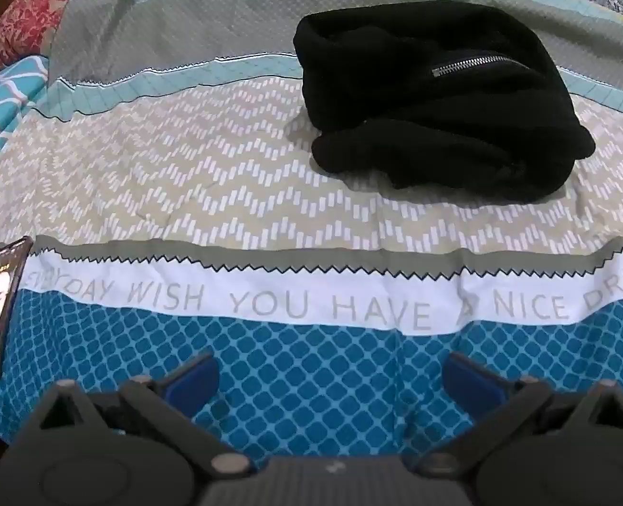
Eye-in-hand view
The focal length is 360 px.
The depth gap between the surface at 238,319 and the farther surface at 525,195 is 0.041 meters.
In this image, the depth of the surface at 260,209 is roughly 0.274 meters.
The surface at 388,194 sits 0.274 meters from the camera.
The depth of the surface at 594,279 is 0.201 meters.
